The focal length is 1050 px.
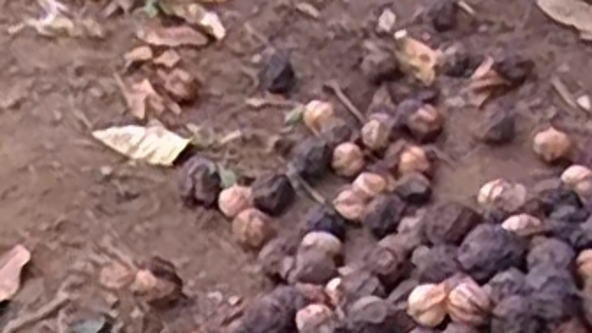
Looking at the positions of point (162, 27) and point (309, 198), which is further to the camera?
point (162, 27)

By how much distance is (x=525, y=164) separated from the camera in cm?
111.9

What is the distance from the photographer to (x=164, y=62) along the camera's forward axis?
4.230ft

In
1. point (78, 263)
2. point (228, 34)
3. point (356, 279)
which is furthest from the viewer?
point (228, 34)

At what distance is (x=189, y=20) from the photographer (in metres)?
1.348

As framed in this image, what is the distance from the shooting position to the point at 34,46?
1.326 m

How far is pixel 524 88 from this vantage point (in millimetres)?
1239

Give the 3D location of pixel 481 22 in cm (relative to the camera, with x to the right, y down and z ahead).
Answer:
(24.1, -18.7, 135.3)

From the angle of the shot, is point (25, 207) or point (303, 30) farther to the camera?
point (303, 30)

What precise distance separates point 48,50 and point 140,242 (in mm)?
368

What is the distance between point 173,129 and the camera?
1.196 m

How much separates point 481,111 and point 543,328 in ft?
1.360

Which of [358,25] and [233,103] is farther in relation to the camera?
[358,25]

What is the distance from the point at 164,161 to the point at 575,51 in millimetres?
530

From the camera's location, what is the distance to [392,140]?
1.137m

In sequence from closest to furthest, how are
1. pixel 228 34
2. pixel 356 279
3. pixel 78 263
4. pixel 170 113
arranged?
pixel 356 279 < pixel 78 263 < pixel 170 113 < pixel 228 34

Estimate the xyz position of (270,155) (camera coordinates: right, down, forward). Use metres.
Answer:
(-0.028, -0.012, 1.156)

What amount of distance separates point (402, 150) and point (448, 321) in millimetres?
316

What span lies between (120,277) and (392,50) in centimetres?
48.1

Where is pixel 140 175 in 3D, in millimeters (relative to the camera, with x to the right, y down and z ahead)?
(-165, 9, 1134)

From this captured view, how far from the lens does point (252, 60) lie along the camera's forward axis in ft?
4.233

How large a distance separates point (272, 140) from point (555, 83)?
13.90 inches

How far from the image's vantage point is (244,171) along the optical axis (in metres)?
1.143
